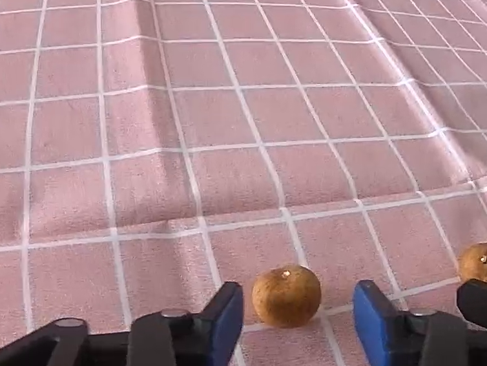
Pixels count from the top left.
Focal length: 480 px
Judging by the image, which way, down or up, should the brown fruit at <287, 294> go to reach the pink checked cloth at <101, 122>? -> Up.
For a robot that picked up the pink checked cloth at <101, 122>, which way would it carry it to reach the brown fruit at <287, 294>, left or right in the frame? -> Right.
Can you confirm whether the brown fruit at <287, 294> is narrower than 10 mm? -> No.
